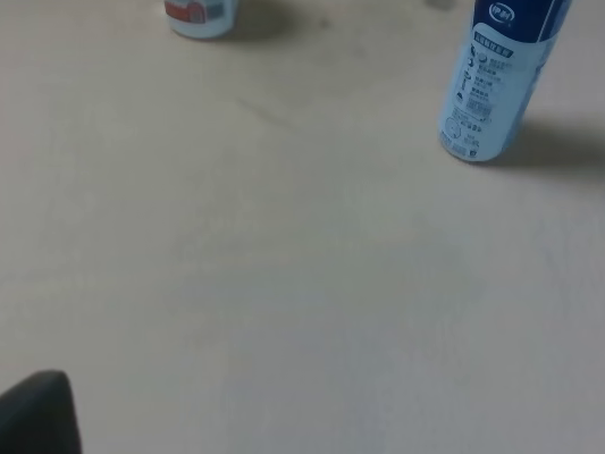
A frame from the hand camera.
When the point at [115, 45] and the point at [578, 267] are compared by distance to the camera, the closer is the point at [578, 267].
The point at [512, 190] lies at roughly 42.6 centimetres from the camera.
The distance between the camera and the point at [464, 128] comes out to 41.5 centimetres.
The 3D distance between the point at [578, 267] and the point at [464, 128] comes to 10.5 centimetres.
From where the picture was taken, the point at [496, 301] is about 38.3 centimetres away.
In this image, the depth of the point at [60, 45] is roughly 47.7 centimetres.
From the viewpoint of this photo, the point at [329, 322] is 37.2 centimetres away.
